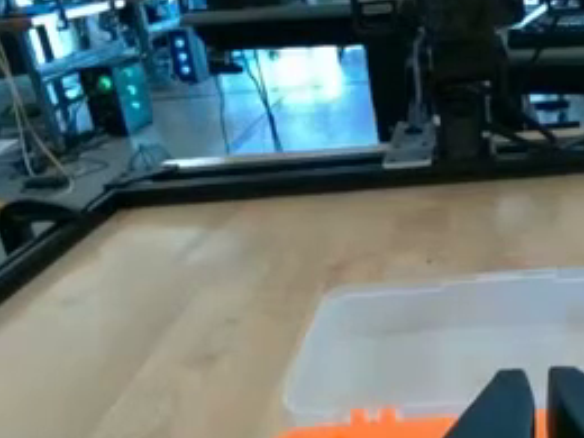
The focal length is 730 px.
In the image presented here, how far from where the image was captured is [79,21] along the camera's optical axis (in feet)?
14.92

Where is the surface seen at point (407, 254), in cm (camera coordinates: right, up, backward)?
(9.4, -2.9, -58.7)

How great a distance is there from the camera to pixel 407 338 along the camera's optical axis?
0.46 meters

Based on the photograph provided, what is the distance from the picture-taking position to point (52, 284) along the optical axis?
66.9cm

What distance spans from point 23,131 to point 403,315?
4384 mm

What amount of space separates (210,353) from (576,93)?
0.76 m

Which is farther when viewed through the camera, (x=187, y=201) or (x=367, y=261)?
(x=187, y=201)

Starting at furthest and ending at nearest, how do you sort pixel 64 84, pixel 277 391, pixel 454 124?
pixel 64 84
pixel 454 124
pixel 277 391

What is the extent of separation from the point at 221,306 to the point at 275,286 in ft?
0.14

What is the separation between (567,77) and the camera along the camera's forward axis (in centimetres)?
101.6

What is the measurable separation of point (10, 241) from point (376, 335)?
453 millimetres

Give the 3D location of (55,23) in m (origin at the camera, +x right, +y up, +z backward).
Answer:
(-1.241, 1.055, -4.420)

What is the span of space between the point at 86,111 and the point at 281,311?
4.46 metres

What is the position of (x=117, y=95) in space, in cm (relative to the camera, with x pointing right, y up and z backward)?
(-97.1, 71.2, -463.2)

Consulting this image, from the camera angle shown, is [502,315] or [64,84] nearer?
[502,315]

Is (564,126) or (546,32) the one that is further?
(546,32)

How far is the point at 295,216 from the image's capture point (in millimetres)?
726

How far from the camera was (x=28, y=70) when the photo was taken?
4.41 metres

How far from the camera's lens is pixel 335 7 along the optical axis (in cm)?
124.4

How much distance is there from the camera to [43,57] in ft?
14.90

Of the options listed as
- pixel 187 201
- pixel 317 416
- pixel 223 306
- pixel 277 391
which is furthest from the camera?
pixel 187 201

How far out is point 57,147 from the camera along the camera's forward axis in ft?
15.02

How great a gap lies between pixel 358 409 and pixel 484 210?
0.35 metres
